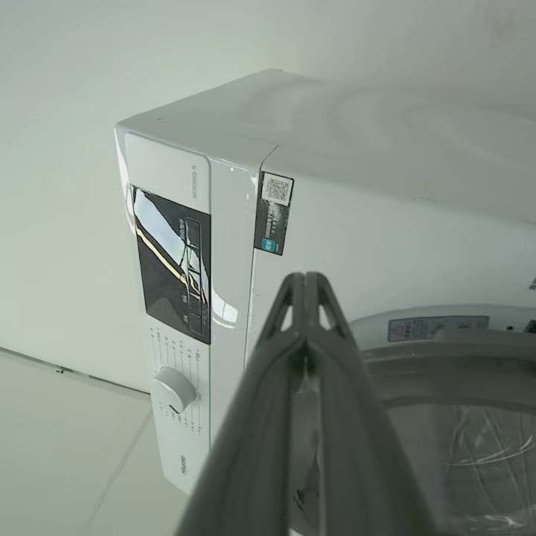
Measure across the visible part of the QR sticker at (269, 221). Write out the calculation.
Physical size ≈ 6.4 cm
Edges: (265, 251), (277, 174)
Size in the image = √((277 − 265)² + (251 − 174)²) = 78 px
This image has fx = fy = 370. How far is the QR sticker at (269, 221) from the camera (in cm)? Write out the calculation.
Distance = focal length × physical size / size in the image = 370 × 6.4 / 78 = 30.4 cm
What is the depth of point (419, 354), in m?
0.27
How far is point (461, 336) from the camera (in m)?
0.28
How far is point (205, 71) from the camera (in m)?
0.86
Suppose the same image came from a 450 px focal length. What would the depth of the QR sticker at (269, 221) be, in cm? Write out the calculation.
Distance = focal length × physical size / size in the image = 450 × 6.4 / 78 = 36.9 cm
